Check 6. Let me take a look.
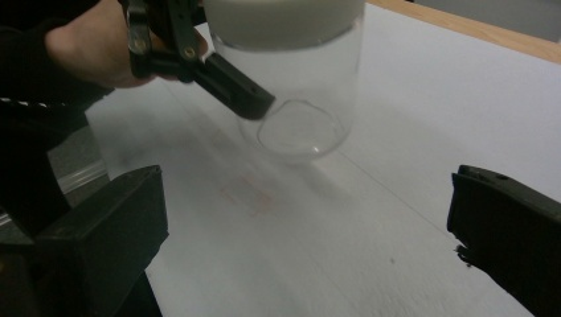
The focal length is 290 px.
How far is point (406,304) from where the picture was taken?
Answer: 19.2 cm
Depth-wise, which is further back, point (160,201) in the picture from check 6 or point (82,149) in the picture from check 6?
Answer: Point (82,149) in the picture from check 6
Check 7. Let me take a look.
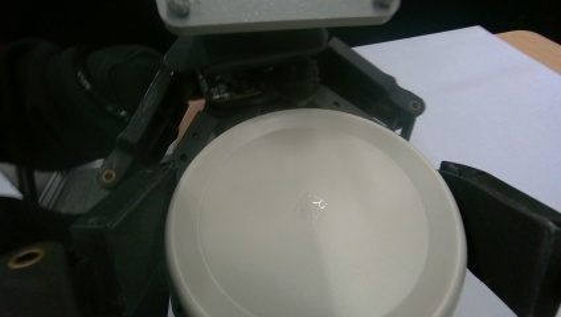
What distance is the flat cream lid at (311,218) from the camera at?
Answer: 7.1 cm
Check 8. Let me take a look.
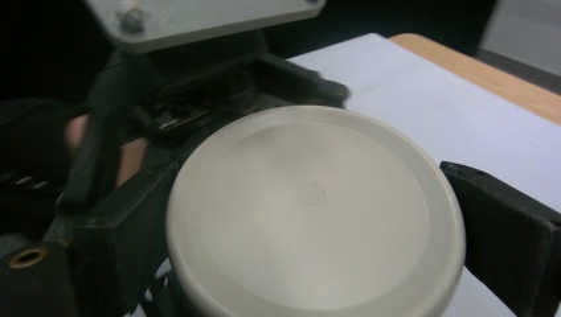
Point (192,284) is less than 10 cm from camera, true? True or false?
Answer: True
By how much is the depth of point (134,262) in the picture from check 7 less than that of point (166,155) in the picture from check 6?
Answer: 25.0 cm
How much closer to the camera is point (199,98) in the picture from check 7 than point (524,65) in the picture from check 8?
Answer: 150.4 cm
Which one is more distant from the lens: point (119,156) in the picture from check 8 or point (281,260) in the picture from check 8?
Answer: Point (119,156) in the picture from check 8
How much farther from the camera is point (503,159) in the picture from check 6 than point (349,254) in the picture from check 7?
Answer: 19.9 cm
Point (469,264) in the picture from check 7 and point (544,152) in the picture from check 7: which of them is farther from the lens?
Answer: Point (544,152) in the picture from check 7
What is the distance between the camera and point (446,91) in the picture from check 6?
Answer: 33.8 cm
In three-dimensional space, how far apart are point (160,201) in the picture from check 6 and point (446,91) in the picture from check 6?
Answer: 35.4 cm
